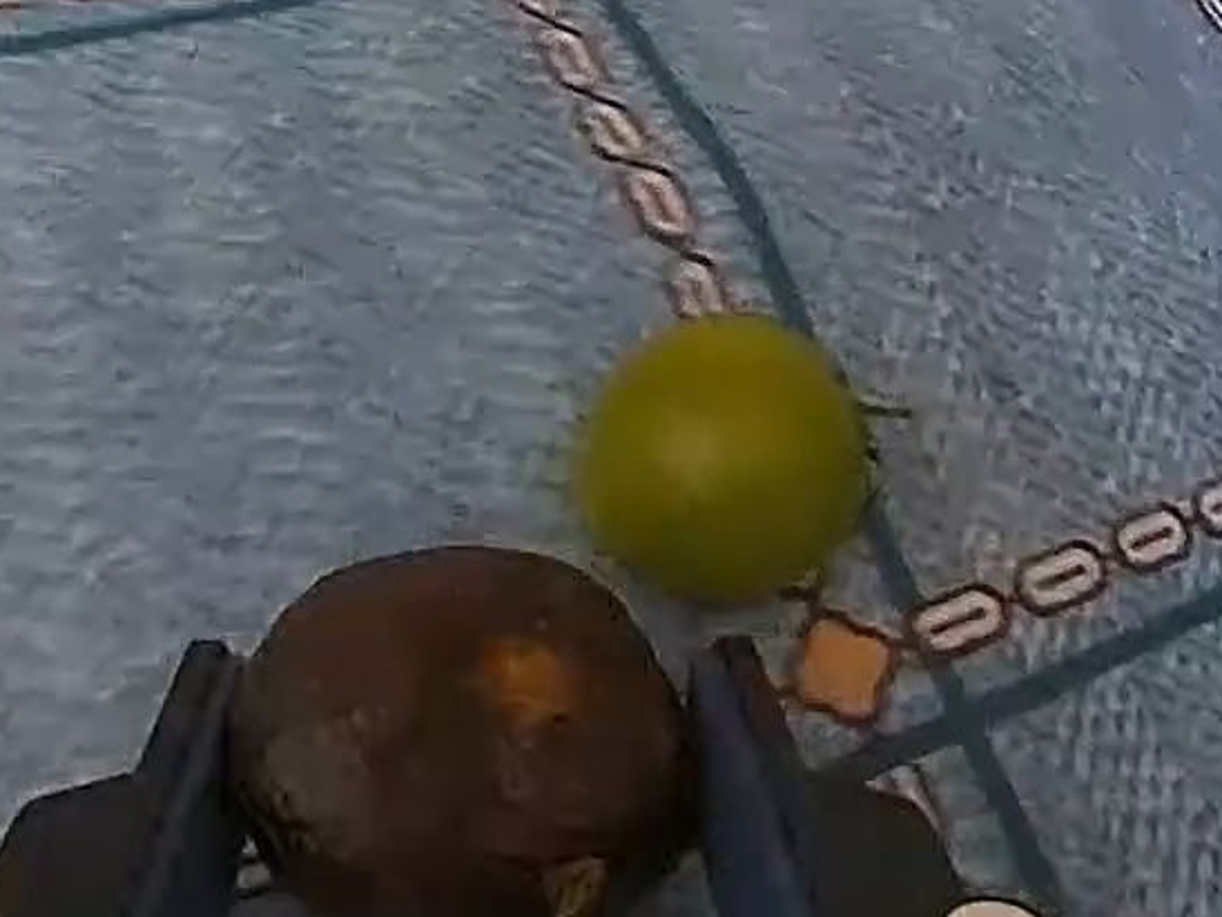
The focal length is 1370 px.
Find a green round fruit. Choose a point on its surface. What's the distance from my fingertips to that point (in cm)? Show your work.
Where the fingertips would meet: pixel (466, 679), depth ≈ 13.1 cm
Green round fruit: pixel (728, 458), depth ≈ 13.1 cm
Ahead = object depth - fingertip depth = 13.1 - 13.1 = 0.0 cm
Right of the fingertips ≈ 2.5 cm
Down from the fingertips ≈ -2.2 cm
Distance = sqrt(ahead^2 + right^2 + down^2) = sqrt(0.0^2 + 2.5^2 + (-2.2)^2) = 3.3 cm
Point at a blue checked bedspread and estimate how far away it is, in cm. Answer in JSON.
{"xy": [41, 239], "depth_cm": 16.4}
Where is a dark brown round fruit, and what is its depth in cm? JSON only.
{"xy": [464, 748], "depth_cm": 10.2}
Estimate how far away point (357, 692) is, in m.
0.104
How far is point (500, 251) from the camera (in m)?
0.171
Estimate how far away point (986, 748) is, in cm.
13.6
